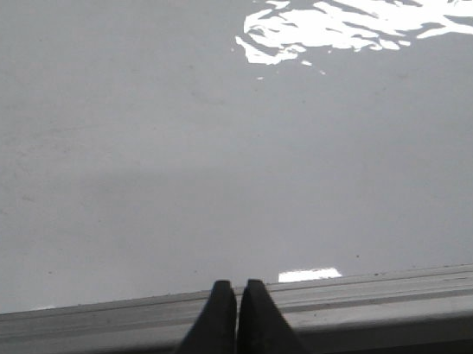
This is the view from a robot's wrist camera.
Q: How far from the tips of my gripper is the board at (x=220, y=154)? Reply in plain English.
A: From the fingertips, the distance to the board at (x=220, y=154) comes to 8.0 cm.
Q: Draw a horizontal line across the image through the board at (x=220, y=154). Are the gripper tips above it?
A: No.
